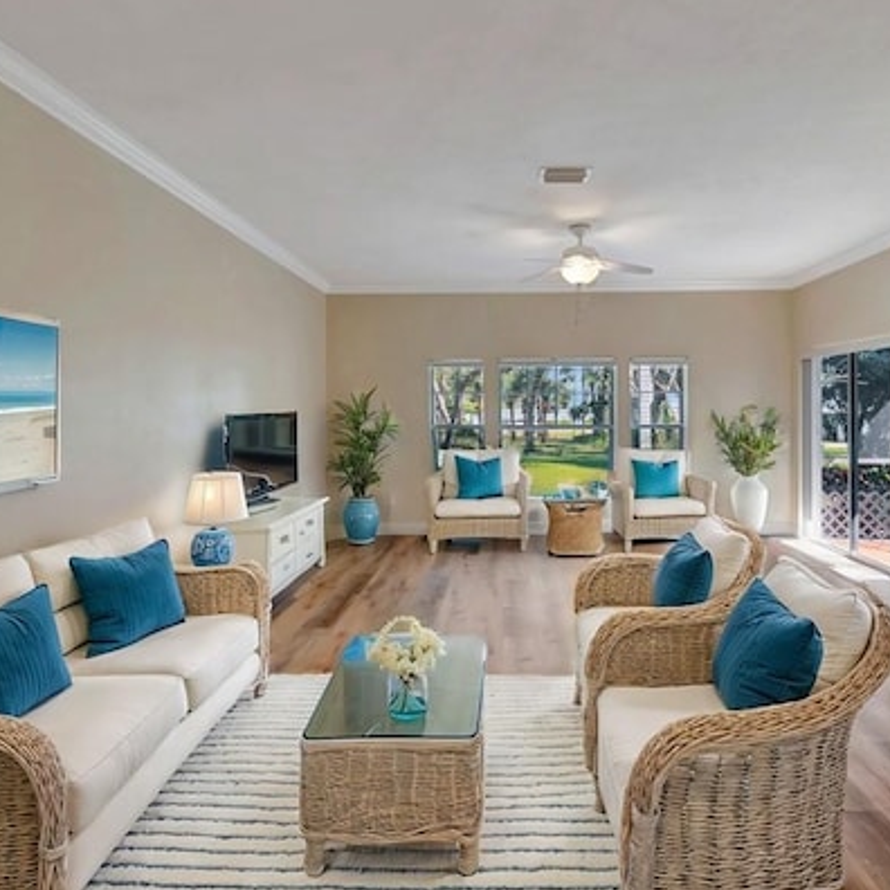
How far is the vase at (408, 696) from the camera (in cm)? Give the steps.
Endpoints: (408, 677), (408, 722)
Real size ≈ 14.9 cm
Apparent size = 722 - 677 = 45 px
Focal length ≈ 680 px
Depth = focal length * real size / apparent size = 680 * 14.9 / 45 = 225.2 cm
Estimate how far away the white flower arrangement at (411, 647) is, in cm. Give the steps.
Endpoints: (381, 628), (432, 667)
Real size ≈ 21.5 cm
Apparent size = sqrt((432 - 381)^2 + (667 - 628)^2) = 64 px
Depth = focal length * real size / apparent size = 680 * 21.5 / 64 = 228.4 cm
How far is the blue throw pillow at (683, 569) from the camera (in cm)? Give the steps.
Endpoints: (686, 533), (685, 606)
Real size ≈ 29.5 cm
Apparent size = sqrt((686 - 685)^2 + (606 - 533)^2) = 73 px
Depth = focal length * real size / apparent size = 680 * 29.5 / 73 = 274.8 cm
